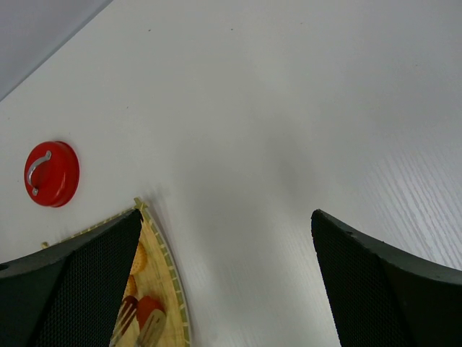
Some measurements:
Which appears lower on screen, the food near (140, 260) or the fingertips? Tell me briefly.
The food near (140, 260) is lower in the picture.
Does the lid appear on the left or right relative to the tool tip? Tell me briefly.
Left, no doubt.
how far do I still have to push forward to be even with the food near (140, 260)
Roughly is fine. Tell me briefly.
Approximately 7 centimetres.
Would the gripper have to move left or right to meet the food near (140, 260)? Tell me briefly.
From what I can see, left.
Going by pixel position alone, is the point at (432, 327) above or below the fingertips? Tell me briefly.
In the picture, the point at (432, 327) is below the fingertips.
